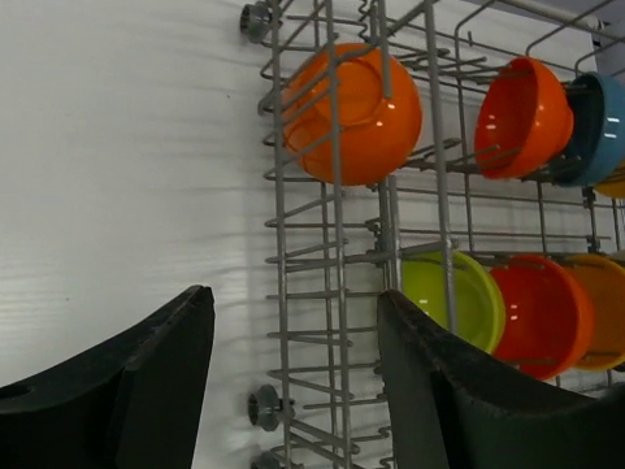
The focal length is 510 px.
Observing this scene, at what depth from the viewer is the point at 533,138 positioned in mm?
421

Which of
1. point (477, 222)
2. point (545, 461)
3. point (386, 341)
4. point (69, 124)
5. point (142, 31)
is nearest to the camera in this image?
point (545, 461)

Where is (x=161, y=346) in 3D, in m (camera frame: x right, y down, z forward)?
(-0.030, 0.022, 0.101)

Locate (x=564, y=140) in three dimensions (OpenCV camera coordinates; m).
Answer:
(0.223, -0.083, 0.447)

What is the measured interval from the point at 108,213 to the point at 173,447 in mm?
311

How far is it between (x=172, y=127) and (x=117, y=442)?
371mm

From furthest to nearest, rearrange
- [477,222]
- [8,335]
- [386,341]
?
[477,222] > [8,335] > [386,341]

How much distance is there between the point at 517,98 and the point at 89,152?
36.9 cm

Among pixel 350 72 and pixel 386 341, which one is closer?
pixel 386 341

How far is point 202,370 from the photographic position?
0.137m

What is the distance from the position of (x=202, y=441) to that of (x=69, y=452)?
1.160 ft

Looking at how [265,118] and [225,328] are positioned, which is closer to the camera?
[225,328]

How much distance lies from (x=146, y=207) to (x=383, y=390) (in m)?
0.256

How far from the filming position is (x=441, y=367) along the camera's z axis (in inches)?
3.40

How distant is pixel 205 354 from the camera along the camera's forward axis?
5.44 inches

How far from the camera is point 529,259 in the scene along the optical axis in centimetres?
43.9

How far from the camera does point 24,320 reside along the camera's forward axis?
0.349 metres

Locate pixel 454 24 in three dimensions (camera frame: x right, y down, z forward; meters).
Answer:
(0.155, -0.230, 0.556)

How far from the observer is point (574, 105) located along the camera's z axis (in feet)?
1.633

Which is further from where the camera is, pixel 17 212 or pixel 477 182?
pixel 477 182

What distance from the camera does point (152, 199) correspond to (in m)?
0.403

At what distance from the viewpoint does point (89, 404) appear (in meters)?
0.070

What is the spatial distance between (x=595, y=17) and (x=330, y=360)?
0.625m
